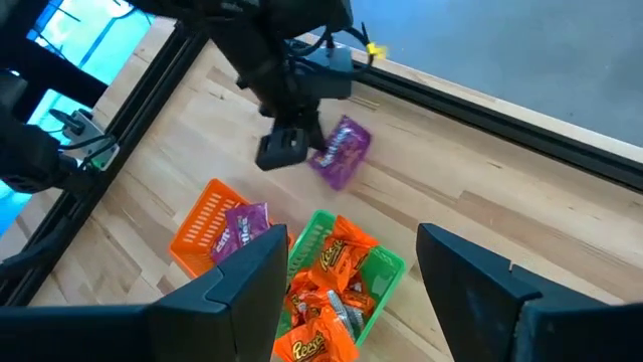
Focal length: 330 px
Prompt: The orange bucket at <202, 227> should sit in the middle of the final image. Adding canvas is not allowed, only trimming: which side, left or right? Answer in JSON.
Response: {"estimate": "right"}

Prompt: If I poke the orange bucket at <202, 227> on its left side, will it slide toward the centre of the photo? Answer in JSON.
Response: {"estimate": "yes"}

